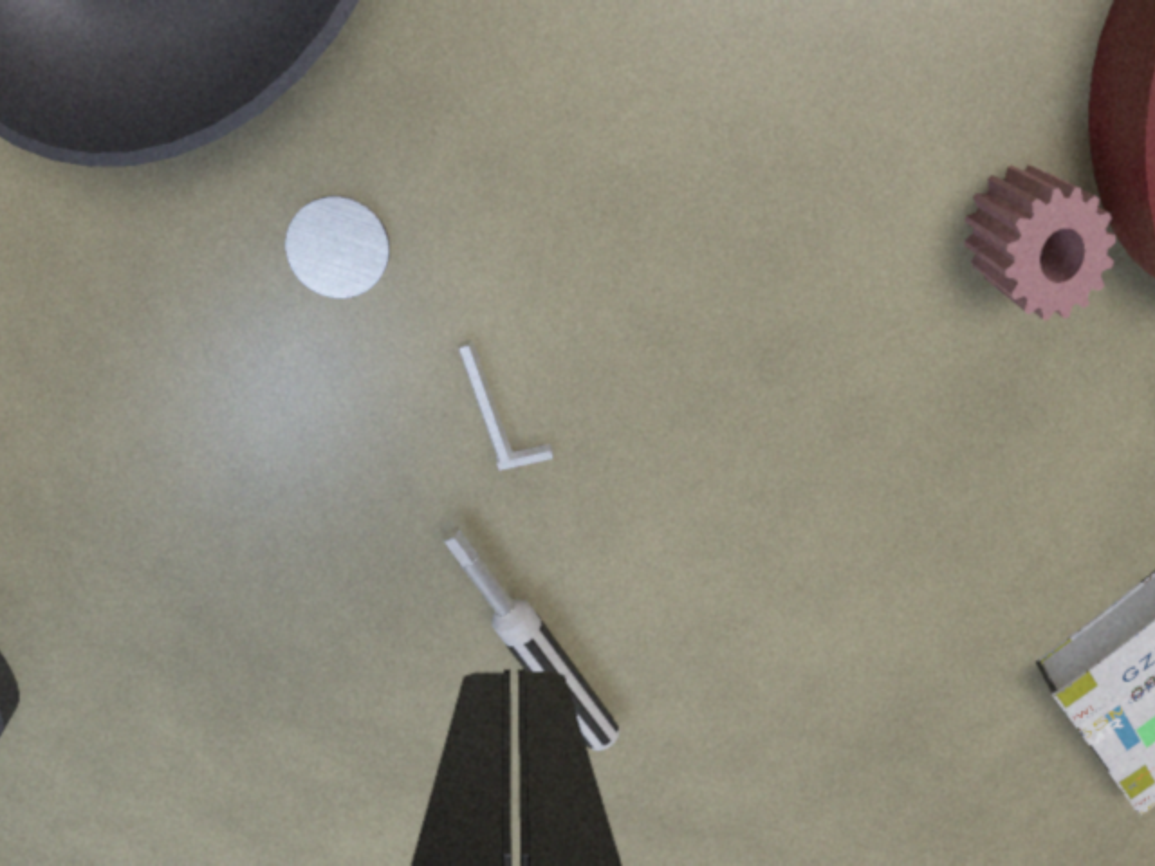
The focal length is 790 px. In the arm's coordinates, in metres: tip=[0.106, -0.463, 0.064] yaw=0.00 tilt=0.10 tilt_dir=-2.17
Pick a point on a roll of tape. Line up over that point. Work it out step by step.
Roll of tape: at (1152, 159)
Where the gripper would land: (535, 359)
Error right in the image ≈ 0.139 m
Error up in the image ≈ 0.069 m
Image right, in the arm's axes = (cos(yaw), sin(yaw)) = (cos(0.00), sin(0.00)) = (1.000, 0.000)
Image up, in the arm's axes = (-sin(yaw), cos(yaw)) = (0.000, 1.000)
Move = error right × image right + error up × image up = 0.139 × (1.000, 0.000) + 0.069 × (0.000, 1.000) = (0.139, 0.069) m
New position = tip + move = (0.106, -0.463) + (0.139, 0.069) = (0.245, -0.394) m
Distance to move = √(0.139² + 0.069²) = 0.155 m
Lined up already (within 0.02 m)? 0.155 ≥ 0.02, so no
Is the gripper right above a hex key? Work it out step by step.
Hex key: at (493, 415)
Where the gripper would land: (535, 359)
Error right in the image ≈ -0.010 m
Error up in the image ≈ -0.014 m
Image right, in the arm's axes = (cos(yaw), sin(yaw)) = (cos(0.00), sin(0.00)) = (1.000, 0.000)
Image up, in the arm's axes = (-sin(yaw), cos(yaw)) = (0.000, 1.000)
Move = error right × image right + error up × image up = -0.010 × (1.000, 0.000) + (-0.014) × (0.000, 1.000) = (-0.010, -0.014) m
New position = tip + move = (0.106, -0.463) + (-0.010, -0.014) = (0.096, -0.477) m
Distance to move = √((-0.010)² + (-0.014)²) = 0.017 m
Lined up (within 0.02 m)? 0.017 < 0.02, so yes
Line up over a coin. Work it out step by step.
Coin: at (338, 246)
Where the gripper would land: (535, 359)
Error right in the image ≈ -0.046 m
Error up in the image ≈ 0.030 m
Image right, in the arm's axes = (cos(yaw), sin(yaw)) = (cos(0.00), sin(0.00)) = (1.000, 0.000)
Image up, in the arm's axes = (-sin(yaw), cos(yaw)) = (0.000, 1.000)
Move = error right × image right + error up × image up = -0.046 × (1.000, 0.000) + 0.030 × (0.000, 1.000) = (-0.046, 0.030) m
New position = tip + move = (0.106, -0.463) + (-0.046, 0.030) = (0.060, -0.433) m
Distance to move = √((-0.046)² + 0.030²) = 0.055 m
Lined up already (within 0.02 m)? 0.055 ≥ 0.02, so no
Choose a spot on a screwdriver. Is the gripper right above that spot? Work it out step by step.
Screwdriver: at (535, 643)
Where the gripper would land: (535, 359)
Error right in the image ≈ 0.001 m
Error up in the image ≈ -0.085 m
Image right, in the arm's axes = (cos(yaw), sin(yaw)) = (cos(0.00), sin(0.00)) = (1.000, 0.000)
Image up, in the arm's axes = (-sin(yaw), cos(yaw)) = (0.000, 1.000)
Move = error right × image right + error up × image up = 0.001 × (1.000, 0.000) + (-0.085) × (0.000, 1.000) = (0.001, -0.085) m
New position = tip + move = (0.106, -0.463) + (0.001, -0.085) = (0.107, -0.548) m
Distance to move = √(0.001² + (-0.085)²) = 0.085 m
Lined up (within 0.02 m)? 0.085 ≥ 0.02, so no
